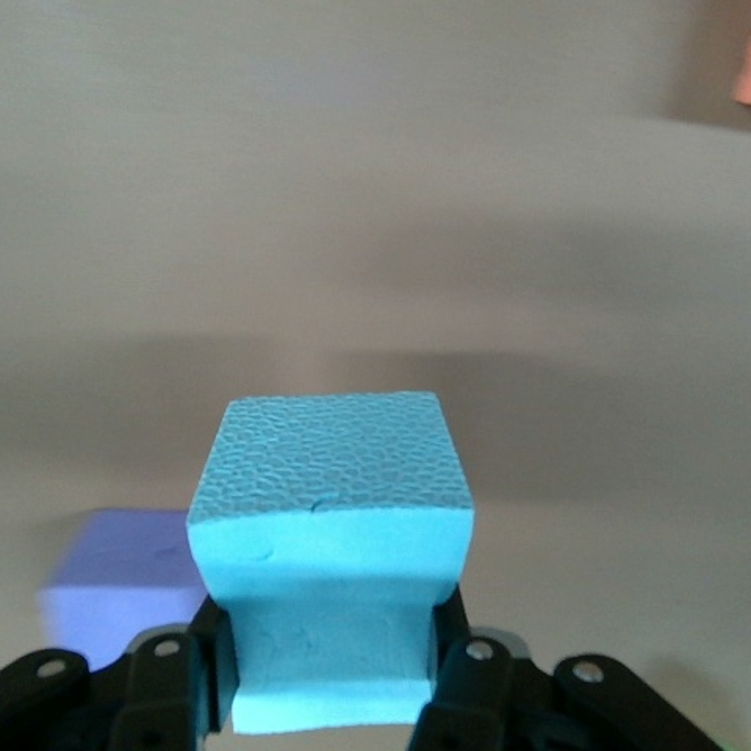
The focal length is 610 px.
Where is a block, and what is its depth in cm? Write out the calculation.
Location: (332, 515)
Opposite edges: (199, 567), (465, 557)
Size in the image = √((465 − 199)² + (567 − 557)²) = 266 px
Real size ≈ 5.6 cm
Distance from the camera = focal length × real size / size in the image = 610 × 5.6 / 266 = 12.8 cm
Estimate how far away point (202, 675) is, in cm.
11.8
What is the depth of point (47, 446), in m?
0.296
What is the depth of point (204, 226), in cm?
25.9
